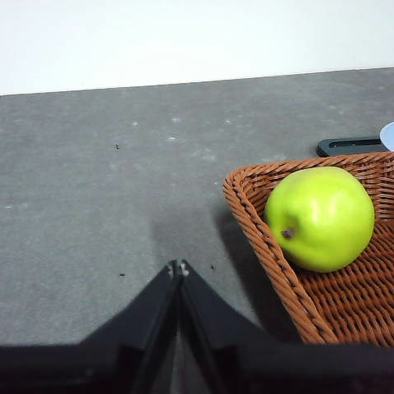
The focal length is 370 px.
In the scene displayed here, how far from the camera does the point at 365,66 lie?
79.9 centimetres

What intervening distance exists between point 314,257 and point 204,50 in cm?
56.4

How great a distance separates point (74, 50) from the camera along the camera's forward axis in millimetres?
659

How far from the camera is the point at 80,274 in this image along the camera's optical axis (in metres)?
0.295

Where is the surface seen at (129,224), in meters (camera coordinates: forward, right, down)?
(0.351, -0.064, 0.025)

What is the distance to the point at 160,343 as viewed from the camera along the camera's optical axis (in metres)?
0.094

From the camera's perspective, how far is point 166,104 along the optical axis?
2.066 feet

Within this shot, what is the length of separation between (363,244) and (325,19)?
24.13 inches

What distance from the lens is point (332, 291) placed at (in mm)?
267

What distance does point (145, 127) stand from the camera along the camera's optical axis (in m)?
0.550

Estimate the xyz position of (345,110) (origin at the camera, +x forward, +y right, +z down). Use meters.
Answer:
(0.598, 0.232, -0.135)

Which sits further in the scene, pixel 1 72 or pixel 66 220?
pixel 1 72

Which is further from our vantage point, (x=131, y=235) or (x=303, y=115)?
(x=303, y=115)

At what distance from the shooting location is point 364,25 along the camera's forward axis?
0.750 m

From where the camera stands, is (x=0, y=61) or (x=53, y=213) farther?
(x=0, y=61)

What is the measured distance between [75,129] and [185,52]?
0.939ft

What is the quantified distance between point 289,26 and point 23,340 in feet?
2.288
